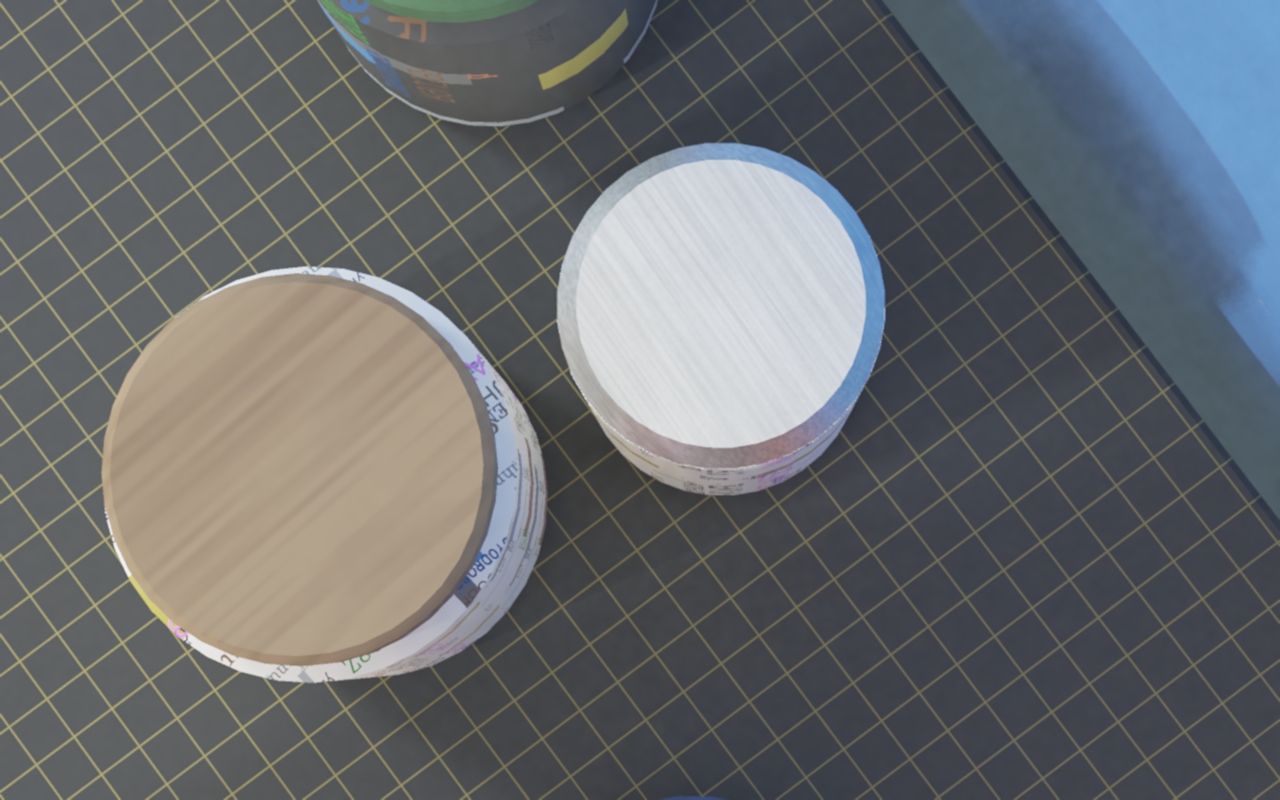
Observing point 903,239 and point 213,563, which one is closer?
point 213,563

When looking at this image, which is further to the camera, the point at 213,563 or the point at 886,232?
the point at 886,232

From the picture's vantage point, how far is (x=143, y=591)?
632 mm

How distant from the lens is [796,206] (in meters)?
0.647

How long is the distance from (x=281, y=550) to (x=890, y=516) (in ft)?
0.609

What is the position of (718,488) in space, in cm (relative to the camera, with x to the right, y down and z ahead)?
(1.8, 2.0, 72.8)

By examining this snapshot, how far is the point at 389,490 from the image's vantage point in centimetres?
63.1

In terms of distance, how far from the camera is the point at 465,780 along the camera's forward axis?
761 mm

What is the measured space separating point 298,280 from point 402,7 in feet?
0.196

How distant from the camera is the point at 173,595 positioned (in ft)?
2.068

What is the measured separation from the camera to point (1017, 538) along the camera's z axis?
30.01 inches

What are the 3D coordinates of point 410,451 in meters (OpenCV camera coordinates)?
(-0.045, 0.010, 0.631)

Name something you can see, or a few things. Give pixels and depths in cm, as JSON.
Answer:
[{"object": "can", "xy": [721, 316], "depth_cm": 64.5}]

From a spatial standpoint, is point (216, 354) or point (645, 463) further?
point (645, 463)

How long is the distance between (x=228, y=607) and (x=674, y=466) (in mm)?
97

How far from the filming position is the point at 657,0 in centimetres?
76.8

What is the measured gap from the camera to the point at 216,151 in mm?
774

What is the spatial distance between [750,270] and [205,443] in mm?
113
